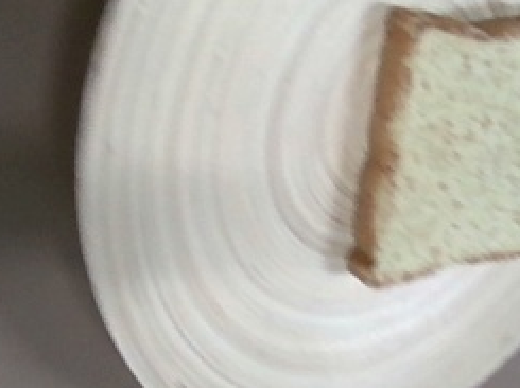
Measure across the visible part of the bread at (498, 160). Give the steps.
Physical size ≈ 11.2 cm
Opposite edges: (485, 259), (518, 16)
Size in the image = sqrt((518 - 485)^2 + (259 - 16)^2) = 245 px
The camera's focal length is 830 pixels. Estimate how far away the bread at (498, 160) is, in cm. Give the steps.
Depth = focal length * physical size / size in the image = 830 * 11.2 / 245 = 37.9 cm
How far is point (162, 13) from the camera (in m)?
0.25
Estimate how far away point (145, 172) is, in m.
0.27
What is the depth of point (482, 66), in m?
0.34
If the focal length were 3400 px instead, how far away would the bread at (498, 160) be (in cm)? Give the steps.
Depth = focal length * physical size / size in the image = 3400 * 11.2 / 245 = 155.4 cm
